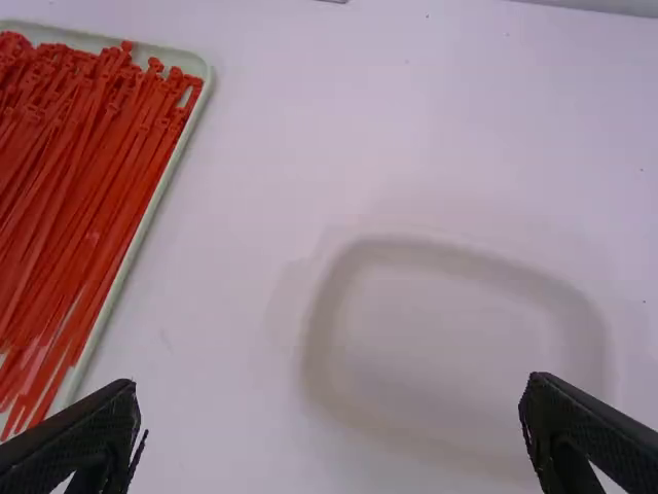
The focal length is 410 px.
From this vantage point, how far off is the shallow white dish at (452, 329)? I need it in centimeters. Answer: I'd estimate 28.7 centimeters.
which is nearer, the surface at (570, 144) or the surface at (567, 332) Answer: The surface at (567, 332) is in front.
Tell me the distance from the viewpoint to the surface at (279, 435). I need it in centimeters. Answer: It's 27.7 centimeters away.
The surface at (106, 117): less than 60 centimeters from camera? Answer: yes
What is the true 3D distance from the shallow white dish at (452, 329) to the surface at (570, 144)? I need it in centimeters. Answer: Approximately 18.3 centimeters.
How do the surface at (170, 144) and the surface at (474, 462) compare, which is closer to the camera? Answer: The surface at (474, 462) is the nearer one.
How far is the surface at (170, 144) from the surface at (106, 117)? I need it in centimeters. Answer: 7.2 centimeters
